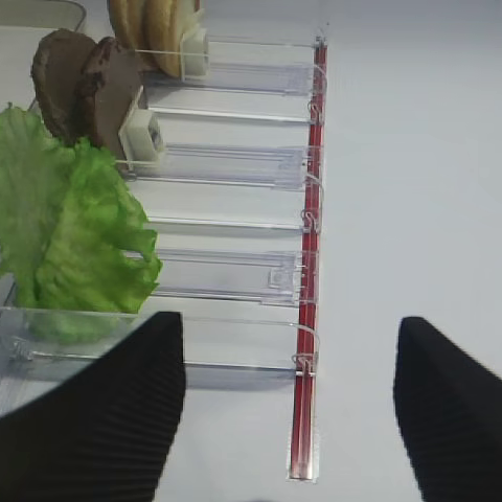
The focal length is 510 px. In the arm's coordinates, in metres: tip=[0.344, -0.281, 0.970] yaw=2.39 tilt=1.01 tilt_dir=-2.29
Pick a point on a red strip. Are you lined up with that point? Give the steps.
Red strip: at (304, 392)
Spot straight below the gripper: (308, 485)
Error right in the picture ≈ -0.002 m
Error up in the picture ≈ 0.049 m
Picture right, in the arm's axes = (cos(yaw), sin(yaw)) = (cos(2.39), sin(2.39)) = (-0.731, 0.683)
Picture up, in the arm's axes = (-sin(yaw), cos(yaw)) = (-0.683, -0.731)
Move = error right × picture right + error up × picture up = -0.002 × (-0.731, 0.683) + 0.049 × (-0.683, -0.731) = (-0.032, -0.037) m
New position = tip + move = (0.344, -0.281) + (-0.032, -0.037) = (0.312, -0.318) m
Distance to move = √((-0.032)² + (-0.037)²) = 0.049 m
Lined up (within 0.02 m)? 0.049 ≥ 0.02, so no
